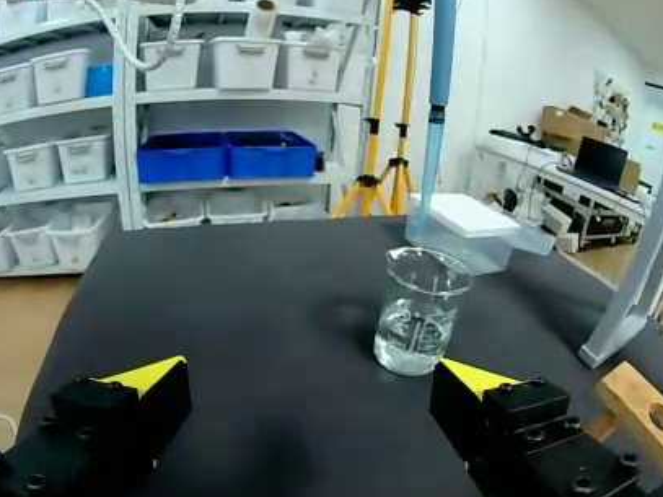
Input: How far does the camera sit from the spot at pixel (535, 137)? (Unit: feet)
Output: 8.9 ft.
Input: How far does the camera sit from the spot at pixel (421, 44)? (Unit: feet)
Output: 6.7 ft.
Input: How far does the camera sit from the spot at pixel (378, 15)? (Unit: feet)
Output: 4.6 ft.
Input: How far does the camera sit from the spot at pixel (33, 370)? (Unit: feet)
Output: 3.0 ft.
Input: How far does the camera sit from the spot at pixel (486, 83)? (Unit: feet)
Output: 7.7 ft.
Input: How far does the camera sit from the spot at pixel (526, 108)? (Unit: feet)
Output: 8.5 ft.
